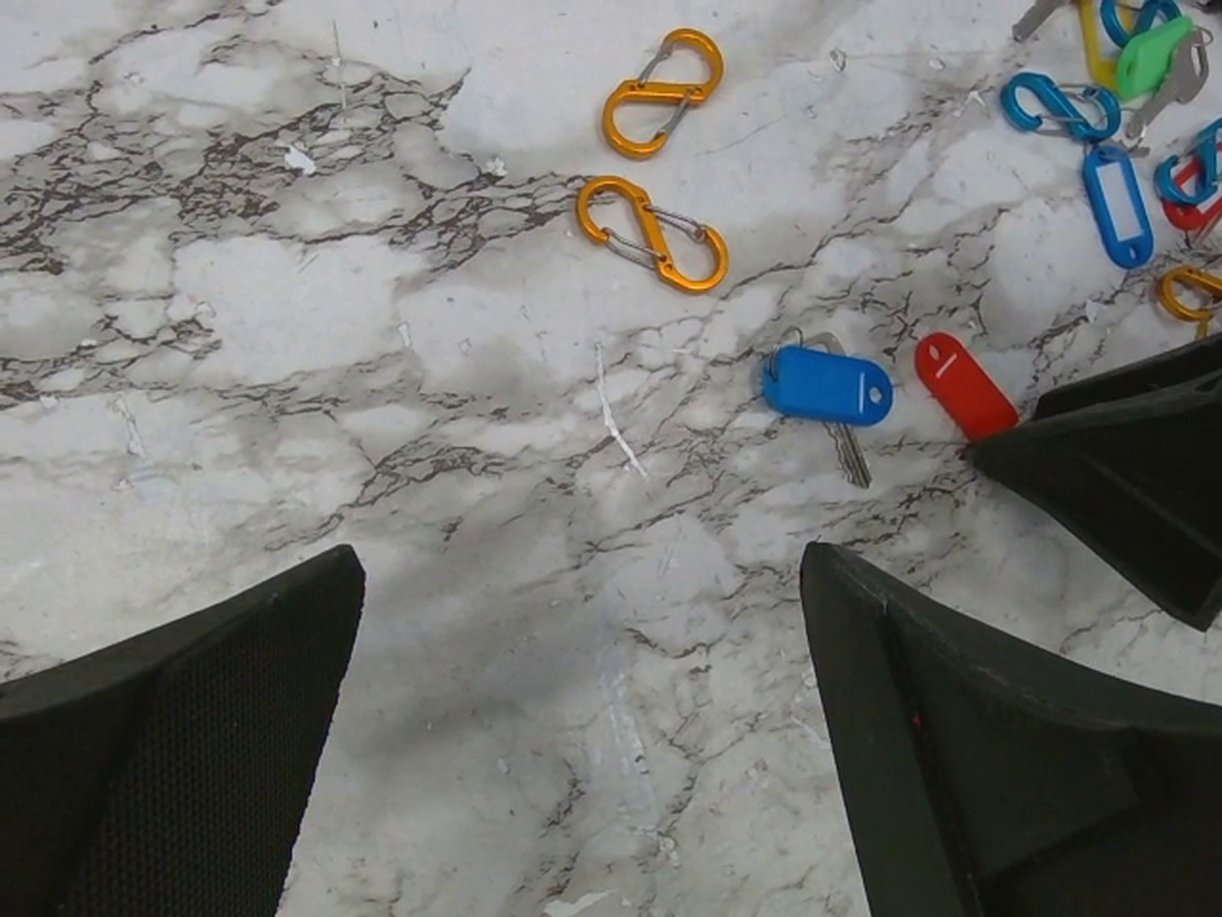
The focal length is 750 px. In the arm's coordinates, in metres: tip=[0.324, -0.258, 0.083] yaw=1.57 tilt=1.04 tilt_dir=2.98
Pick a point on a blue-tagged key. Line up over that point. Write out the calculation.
Blue-tagged key: pixel (825, 383)
Where the gripper would land: (528, 567)
Error right in the image ≈ 0.094 m
Error up in the image ≈ 0.058 m
Image right, in the arm's axes = (cos(yaw), sin(yaw)) = (cos(1.57), sin(1.57)) = (0.001, 1.000)
Image up, in the arm's axes = (-sin(yaw), cos(yaw)) = (-1.000, 0.001)
Move = error right × image right + error up × image up = 0.094 × (0.001, 1.000) + 0.058 × (-1.000, 0.001) = (-0.058, 0.094) m
New position = tip + move = (0.324, -0.258) + (-0.058, 0.094) = (0.266, -0.164) m
Length of the move = √((-0.058)² + 0.094²) = 0.110 m
Lined up to begin with (within 0.02 m)? 0.110 ≥ 0.02, so no
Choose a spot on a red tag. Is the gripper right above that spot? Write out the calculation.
Red tag: pixel (965, 383)
Where the gripper would land: (528, 567)
Error right in the image ≈ 0.149 m
Error up in the image ≈ 0.062 m
Image right, in the arm's axes = (cos(yaw), sin(yaw)) = (cos(1.57), sin(1.57)) = (0.001, 1.000)
Image up, in the arm's axes = (-sin(yaw), cos(yaw)) = (-1.000, 0.001)
Move = error right × image right + error up × image up = 0.149 × (0.001, 1.000) + 0.062 × (-1.000, 0.001) = (-0.062, 0.149) m
New position = tip + move = (0.324, -0.258) + (-0.062, 0.149) = (0.262, -0.109) m
Length of the move = √((-0.062)² + 0.149²) = 0.161 m
Lined up (within 0.02 m)? 0.161 ≥ 0.02, so no
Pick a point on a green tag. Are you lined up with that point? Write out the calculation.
Green tag: pixel (1156, 54)
Where the gripper would land: (528, 567)
Error right in the image ≈ 0.241 m
Error up in the image ≈ 0.197 m
Image right, in the arm's axes = (cos(yaw), sin(yaw)) = (cos(1.57), sin(1.57)) = (0.001, 1.000)
Image up, in the arm's axes = (-sin(yaw), cos(yaw)) = (-1.000, 0.001)
Move = error right × image right + error up × image up = 0.241 × (0.001, 1.000) + 0.197 × (-1.000, 0.001) = (-0.197, 0.241) m
New position = tip + move = (0.324, -0.258) + (-0.197, 0.241) = (0.127, -0.017) m
Length of the move = √((-0.197)² + 0.241²) = 0.311 m
Lined up (within 0.02 m)? 0.311 ≥ 0.02, so no
